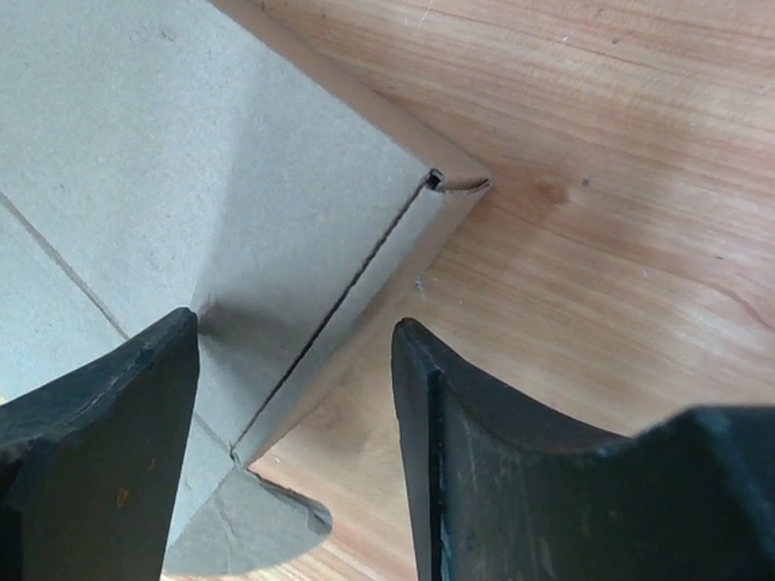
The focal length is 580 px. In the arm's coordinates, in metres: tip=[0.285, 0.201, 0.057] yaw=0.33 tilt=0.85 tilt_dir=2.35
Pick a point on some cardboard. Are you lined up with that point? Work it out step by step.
Cardboard: pixel (138, 163)
Going straight down, the gripper lands at: (293, 324)
Gap right in the picture ≈ -0.040 m
Gap up in the picture ≈ 0.041 m
Picture right, in the arm's axes = (cos(yaw), sin(yaw)) = (cos(0.33), sin(0.33)) = (0.946, 0.324)
Picture up, in the arm's axes = (-sin(yaw), cos(yaw)) = (-0.324, 0.946)
Move = gap right × picture right + gap up × picture up = -0.040 × (0.946, 0.324) + 0.041 × (-0.324, 0.946) = (-0.051, 0.026) m
Target = tip + move = (0.285, 0.201) + (-0.051, 0.026) = (0.234, 0.227) m
Length of the move = √((-0.051)² + 0.026²) = 0.057 m
Lined up (within 0.02 m)? 0.057 ≥ 0.02, so no
